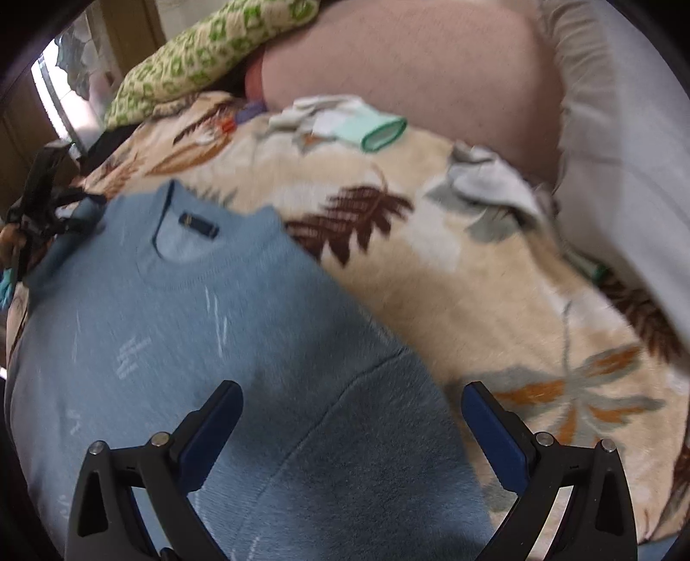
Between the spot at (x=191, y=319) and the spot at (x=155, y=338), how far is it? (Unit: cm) 3.3
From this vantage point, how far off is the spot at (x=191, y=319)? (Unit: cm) 14.9
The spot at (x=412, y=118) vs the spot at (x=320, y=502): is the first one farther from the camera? Yes.
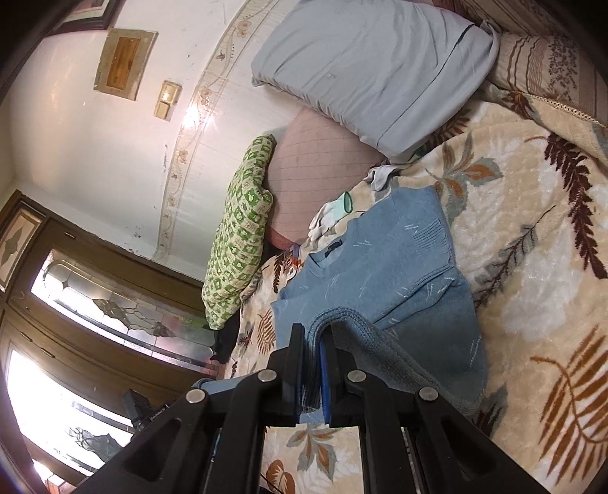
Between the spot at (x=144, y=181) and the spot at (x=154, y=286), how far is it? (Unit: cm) 67.4
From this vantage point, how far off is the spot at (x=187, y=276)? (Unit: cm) 142.2
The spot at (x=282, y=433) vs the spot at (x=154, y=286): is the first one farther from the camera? No.
